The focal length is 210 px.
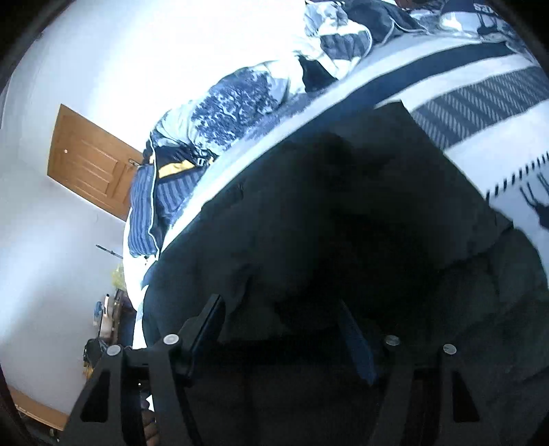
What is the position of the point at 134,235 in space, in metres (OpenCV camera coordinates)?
(-0.651, -0.028, 0.798)

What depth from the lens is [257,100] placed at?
50.9cm

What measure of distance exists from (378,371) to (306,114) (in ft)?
1.55

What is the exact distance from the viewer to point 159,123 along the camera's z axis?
709 mm

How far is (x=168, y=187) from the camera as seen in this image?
2.446 feet

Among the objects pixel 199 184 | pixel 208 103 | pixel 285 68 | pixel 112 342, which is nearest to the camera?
pixel 285 68

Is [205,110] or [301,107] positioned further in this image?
[205,110]

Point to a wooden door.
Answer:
(93, 161)

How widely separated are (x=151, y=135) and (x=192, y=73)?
3.062 ft

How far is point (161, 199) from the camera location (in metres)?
0.76

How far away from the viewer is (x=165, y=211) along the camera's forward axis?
2.591ft

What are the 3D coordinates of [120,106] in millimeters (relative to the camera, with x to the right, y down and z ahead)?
(-1390, -1197, 1176)

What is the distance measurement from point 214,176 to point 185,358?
644mm

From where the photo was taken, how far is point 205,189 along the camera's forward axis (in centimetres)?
64.5

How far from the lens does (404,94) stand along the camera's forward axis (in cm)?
22.4

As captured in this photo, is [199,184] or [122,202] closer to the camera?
[199,184]

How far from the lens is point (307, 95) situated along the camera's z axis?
1.441ft

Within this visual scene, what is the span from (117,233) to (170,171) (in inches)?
79.83
